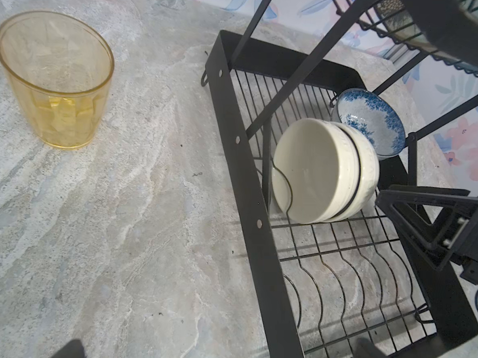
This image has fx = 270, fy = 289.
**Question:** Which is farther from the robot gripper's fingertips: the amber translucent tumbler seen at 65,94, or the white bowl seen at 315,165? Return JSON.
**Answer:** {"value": "white bowl"}

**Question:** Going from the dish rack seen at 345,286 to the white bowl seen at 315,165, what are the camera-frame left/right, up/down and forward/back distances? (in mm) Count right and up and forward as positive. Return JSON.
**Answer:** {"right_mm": -59, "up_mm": 145, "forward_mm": -56}

